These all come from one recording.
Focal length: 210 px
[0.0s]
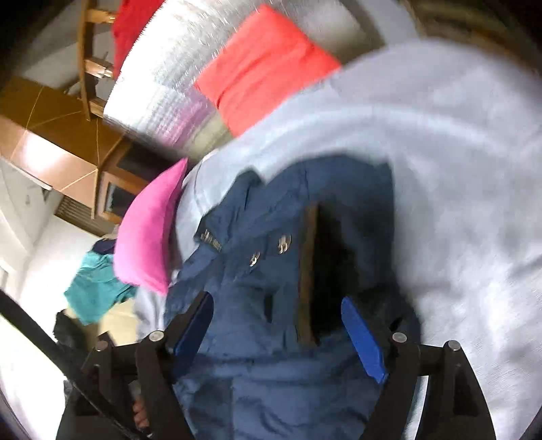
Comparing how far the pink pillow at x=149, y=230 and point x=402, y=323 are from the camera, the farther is the pink pillow at x=149, y=230.
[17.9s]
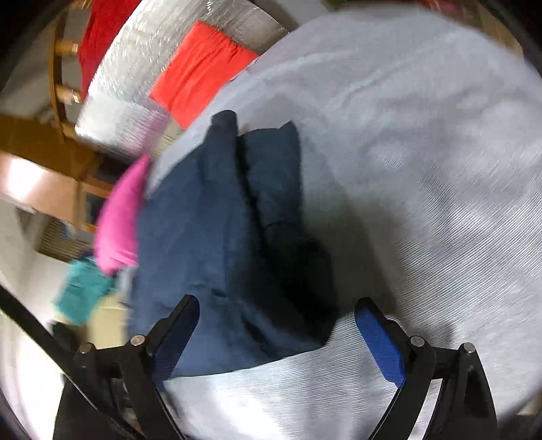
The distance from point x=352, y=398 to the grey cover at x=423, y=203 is 11.8 centimetres.
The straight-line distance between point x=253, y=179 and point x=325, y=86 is 14.1 centimetres.
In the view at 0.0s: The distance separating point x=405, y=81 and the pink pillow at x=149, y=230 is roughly 64.6 centimetres.
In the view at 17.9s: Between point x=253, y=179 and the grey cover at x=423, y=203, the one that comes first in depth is the grey cover at x=423, y=203.
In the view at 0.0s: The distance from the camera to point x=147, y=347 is 6.1 centimetres.
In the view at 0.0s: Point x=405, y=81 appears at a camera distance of 19.9 centimetres.
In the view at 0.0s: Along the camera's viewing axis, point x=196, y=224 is 51.0 centimetres out.
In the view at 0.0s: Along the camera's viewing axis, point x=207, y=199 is 49.3 centimetres out.
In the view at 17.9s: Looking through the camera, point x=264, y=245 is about 13.4 centimetres away.
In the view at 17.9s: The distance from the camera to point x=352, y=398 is 8.9 centimetres.
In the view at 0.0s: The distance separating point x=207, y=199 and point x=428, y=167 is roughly 46.4 centimetres.
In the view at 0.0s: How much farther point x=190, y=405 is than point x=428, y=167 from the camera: 9.8 centimetres.
